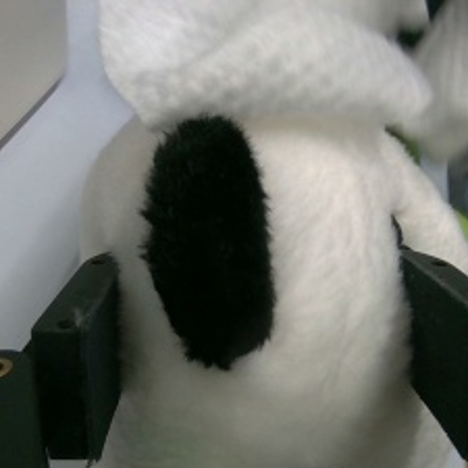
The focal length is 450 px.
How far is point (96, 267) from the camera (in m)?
0.09
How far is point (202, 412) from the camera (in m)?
0.08
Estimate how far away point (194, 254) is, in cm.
7.7
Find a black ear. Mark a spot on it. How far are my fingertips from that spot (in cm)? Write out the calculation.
Where the fingertips would meet: pixel (260, 280), depth ≈ 11.4 cm
Black ear: pixel (204, 248), depth ≈ 7.8 cm
Forward = object depth − fingertip depth = 7.8 − 11.4 = -3.6 cm
Right of the fingertips ≈ -1.3 cm
Down from the fingertips ≈ -0.8 cm
Total distance = √(forward² + right² + down²) = √((-3.6)² + (-1.3)² + (-0.8)²) = 3.9 cm
